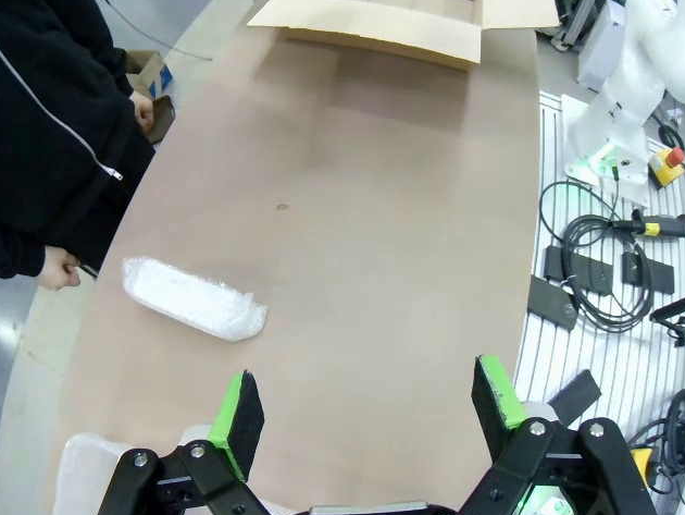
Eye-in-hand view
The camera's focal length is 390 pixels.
The depth of pixel [131, 280] is 42.9 cm.
The camera sees pixel [381, 328] at a depth of 48.3 cm.
Taking depth into account, pixel [422, 158] and pixel [256, 224] are 25.9 cm apart.
Relative to the camera, pixel [295, 186] sits at a depth of 55.0 cm.
